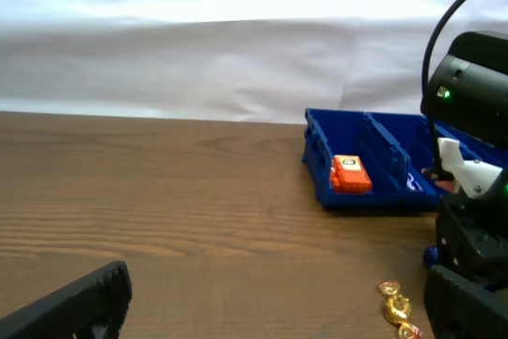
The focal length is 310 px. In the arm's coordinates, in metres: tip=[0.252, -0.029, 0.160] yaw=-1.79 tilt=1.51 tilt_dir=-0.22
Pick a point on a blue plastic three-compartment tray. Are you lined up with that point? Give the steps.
Blue plastic three-compartment tray: pixel (383, 137)
Going straight down, the gripper lands: below the picture
Error right in the picture: about 0.140 m
Error up in the picture: about 0.327 m
Picture right, in the arm's axes = (cos(yaw), sin(yaw)) = (cos(-1.79), sin(-1.79)) = (-0.217, -0.976)
Picture up, in the arm's axes = (-sin(yaw), cos(yaw)) = (0.976, -0.217)
Move = error right * picture right + error up * picture up = 0.140 * (-0.217, -0.976) + 0.327 * (0.976, -0.217) = (0.289, -0.208) m
Goal = tip + move = (0.252, -0.029) + (0.289, -0.208) = (0.541, -0.237) m
Distance to move = sqrt(0.289^2 + (-0.208)^2) = 0.356 m
Lined up (within 0.02 m)? 0.356 >= 0.02, so no
